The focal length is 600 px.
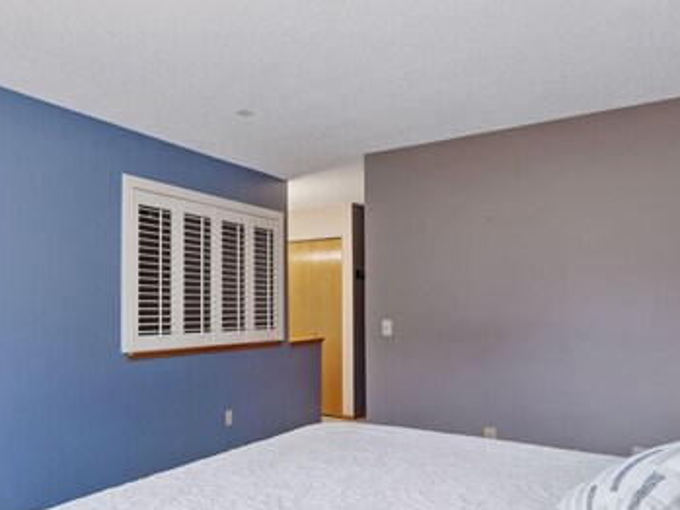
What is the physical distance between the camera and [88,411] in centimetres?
317

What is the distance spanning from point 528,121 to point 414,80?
111cm

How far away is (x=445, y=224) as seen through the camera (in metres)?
4.26

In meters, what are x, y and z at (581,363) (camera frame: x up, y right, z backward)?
(-0.66, 1.39, -3.82)

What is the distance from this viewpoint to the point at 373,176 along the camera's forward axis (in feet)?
14.7

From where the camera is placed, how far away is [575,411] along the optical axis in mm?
3799

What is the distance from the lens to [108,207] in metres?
3.42

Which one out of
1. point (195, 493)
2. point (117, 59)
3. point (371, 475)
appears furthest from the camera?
point (117, 59)

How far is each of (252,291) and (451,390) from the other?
161 cm

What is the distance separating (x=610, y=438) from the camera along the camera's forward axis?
146 inches

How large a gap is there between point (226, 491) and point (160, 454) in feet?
7.26

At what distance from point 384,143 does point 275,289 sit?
4.77ft

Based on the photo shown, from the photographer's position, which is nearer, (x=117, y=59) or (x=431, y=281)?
(x=117, y=59)

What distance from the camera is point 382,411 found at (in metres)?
4.35

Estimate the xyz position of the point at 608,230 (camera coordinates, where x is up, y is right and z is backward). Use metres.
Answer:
(0.12, 1.51, -3.81)

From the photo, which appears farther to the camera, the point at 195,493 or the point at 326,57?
the point at 326,57

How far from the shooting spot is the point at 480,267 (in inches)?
162

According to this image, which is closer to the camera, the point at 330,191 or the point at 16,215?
the point at 16,215

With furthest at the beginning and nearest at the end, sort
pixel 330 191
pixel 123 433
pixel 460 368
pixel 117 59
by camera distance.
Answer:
pixel 330 191 → pixel 460 368 → pixel 123 433 → pixel 117 59

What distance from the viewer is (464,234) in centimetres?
419

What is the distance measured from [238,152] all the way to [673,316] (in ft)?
9.18

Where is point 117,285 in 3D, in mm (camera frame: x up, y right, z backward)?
(-180, -1348, -3442)

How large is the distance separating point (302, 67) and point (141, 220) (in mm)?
1464
